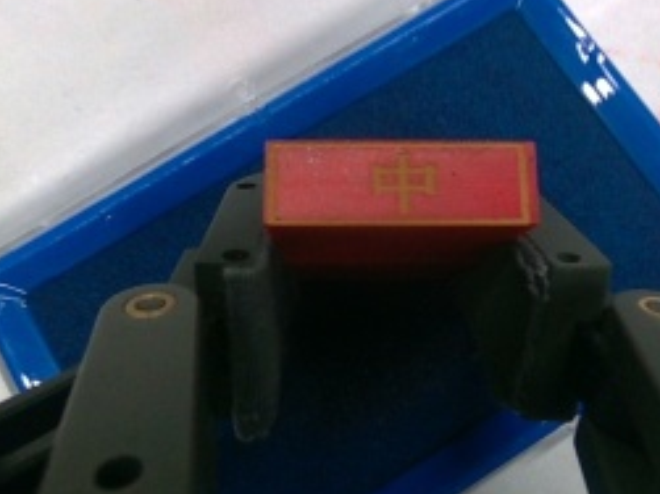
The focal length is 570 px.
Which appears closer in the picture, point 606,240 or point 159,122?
point 606,240

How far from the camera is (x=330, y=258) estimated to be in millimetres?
89

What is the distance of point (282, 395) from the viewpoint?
0.344 feet

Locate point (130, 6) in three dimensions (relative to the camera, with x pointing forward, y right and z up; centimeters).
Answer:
(14.3, -4.9, 5.9)

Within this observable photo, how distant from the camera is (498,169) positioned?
0.077m

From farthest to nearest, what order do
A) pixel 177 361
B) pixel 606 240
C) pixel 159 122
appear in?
1. pixel 159 122
2. pixel 606 240
3. pixel 177 361

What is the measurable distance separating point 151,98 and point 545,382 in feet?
0.351

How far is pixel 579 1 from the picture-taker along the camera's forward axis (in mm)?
138

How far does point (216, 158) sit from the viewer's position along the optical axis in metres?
0.114

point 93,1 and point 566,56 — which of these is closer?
point 566,56

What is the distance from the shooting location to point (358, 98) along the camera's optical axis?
118 mm

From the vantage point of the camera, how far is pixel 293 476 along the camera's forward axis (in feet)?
0.331

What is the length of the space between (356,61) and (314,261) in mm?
48

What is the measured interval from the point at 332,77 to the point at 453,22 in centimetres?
2.8

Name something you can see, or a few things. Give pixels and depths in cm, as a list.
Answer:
- open blue case (619, 169): 11.2 cm
- red block (400, 190): 7.7 cm

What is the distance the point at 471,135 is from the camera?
0.115 meters

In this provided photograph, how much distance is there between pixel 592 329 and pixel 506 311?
0.040 ft

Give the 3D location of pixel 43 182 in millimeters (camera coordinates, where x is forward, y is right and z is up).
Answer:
(133, -66, 15)
